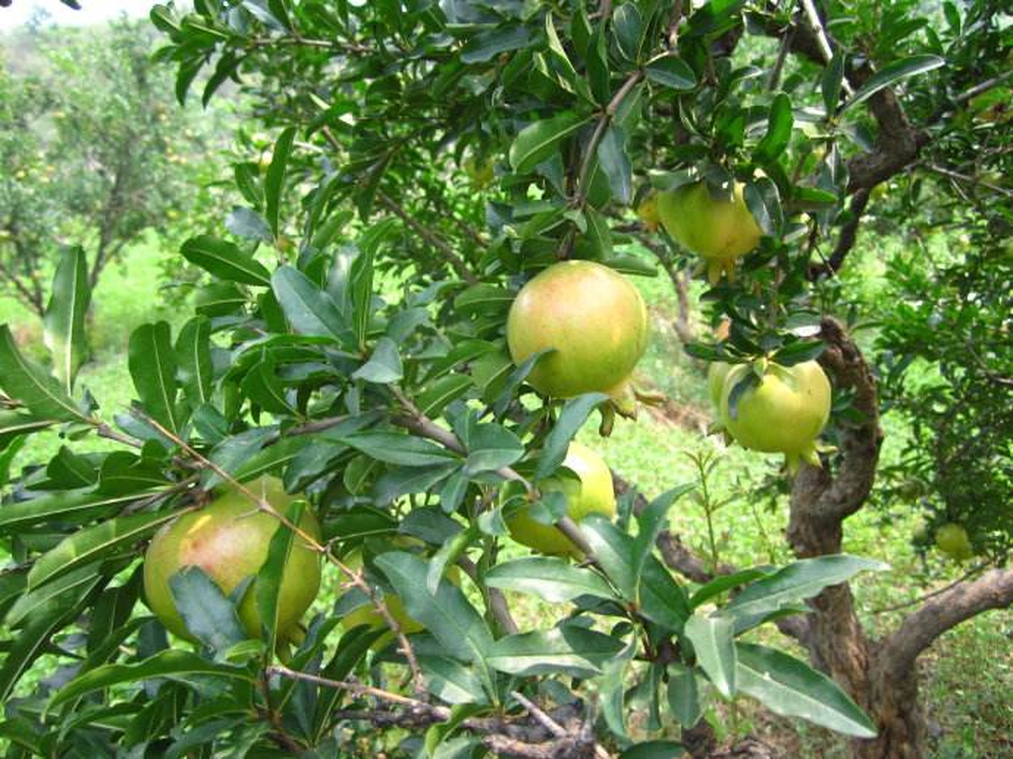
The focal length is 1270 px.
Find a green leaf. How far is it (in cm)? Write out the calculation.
Position in the image: (149, 671)
Endpoints: (53, 696), (244, 668)
Size in pixels = sqrt((244 - 53)^2 + (696 - 668)^2) = 193 px
Actual size: about 8.4 cm
Depth = focal length * actual size / size in pixels = 1270 * 8.4 / 193 = 55.3 cm
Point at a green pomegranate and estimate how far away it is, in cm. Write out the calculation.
Position in the image: (234, 558)
Endpoints: (144, 563), (317, 554)
Size in pixels = sqrt((317 - 144)^2 + (563 - 554)^2) = 173 px
Actual size: about 8.6 cm
Depth = focal length * actual size / size in pixels = 1270 * 8.6 / 173 = 63.1 cm
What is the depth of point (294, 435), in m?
0.631
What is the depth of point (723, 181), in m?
0.777
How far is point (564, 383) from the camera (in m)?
0.672
